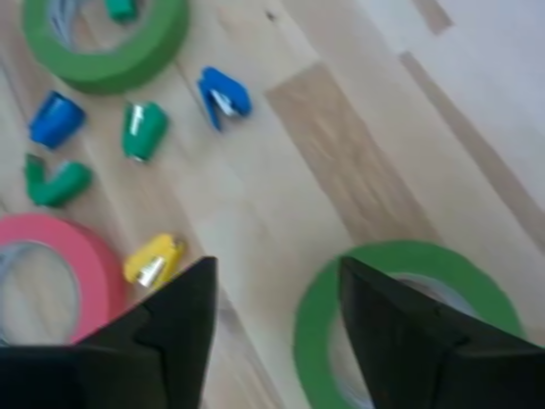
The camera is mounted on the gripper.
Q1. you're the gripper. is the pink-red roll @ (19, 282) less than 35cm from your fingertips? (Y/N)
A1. Y.

